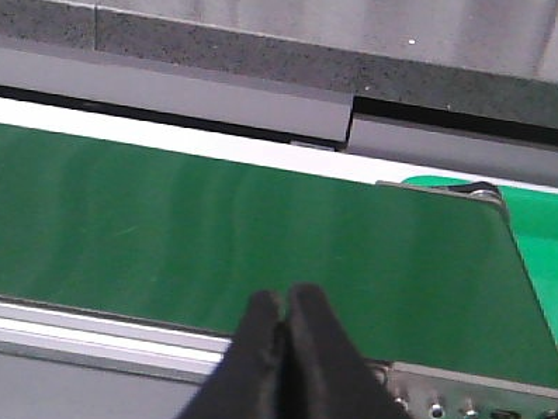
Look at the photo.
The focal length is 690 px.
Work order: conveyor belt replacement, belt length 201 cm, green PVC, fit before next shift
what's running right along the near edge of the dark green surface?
a shiny metal rail
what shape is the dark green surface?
It's a long, flat rectangle seen at an angle.
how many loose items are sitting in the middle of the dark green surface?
There are zero, the middle of it is empty.
Tell me the distance from the camera to the green conveyor belt located at 158,239.
It's roughly 331 millimetres from the lens.
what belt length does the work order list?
The work order lists a belt length of 201 cm.
